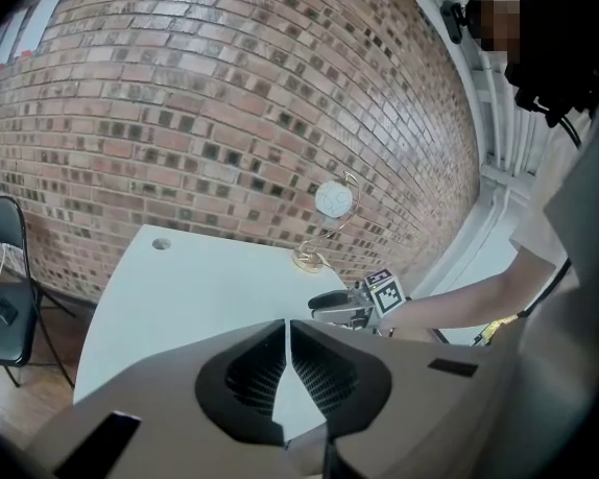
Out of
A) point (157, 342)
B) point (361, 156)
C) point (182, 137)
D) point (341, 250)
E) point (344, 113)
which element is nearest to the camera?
point (157, 342)

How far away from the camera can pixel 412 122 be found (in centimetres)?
63.1

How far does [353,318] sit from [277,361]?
265 mm

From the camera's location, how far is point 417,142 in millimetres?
717

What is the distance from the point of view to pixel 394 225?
1.057 metres

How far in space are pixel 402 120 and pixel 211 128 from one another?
0.856 metres

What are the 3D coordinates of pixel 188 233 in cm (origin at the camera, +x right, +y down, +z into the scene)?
(-39.4, -2.3, 48.2)

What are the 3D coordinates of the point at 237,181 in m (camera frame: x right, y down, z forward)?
(-0.215, -0.206, 0.506)

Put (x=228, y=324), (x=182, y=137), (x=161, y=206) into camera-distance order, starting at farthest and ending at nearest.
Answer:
(x=161, y=206) → (x=182, y=137) → (x=228, y=324)

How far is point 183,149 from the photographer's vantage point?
375 millimetres

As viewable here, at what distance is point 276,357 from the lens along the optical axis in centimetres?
8.4

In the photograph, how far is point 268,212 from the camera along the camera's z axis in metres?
0.624

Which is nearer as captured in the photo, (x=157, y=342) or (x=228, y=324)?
(x=157, y=342)

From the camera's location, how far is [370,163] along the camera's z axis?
0.681 meters

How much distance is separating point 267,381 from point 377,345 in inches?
2.53

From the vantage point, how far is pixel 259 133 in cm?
44.5

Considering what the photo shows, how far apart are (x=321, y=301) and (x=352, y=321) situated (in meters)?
0.080

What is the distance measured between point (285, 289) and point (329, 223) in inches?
16.74

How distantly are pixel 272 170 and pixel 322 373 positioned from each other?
578 mm

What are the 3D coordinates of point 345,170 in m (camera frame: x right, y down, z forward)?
(0.208, -0.303, 0.653)

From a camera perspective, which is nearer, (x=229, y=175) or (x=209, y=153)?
(x=209, y=153)

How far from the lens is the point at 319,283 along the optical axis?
0.627m
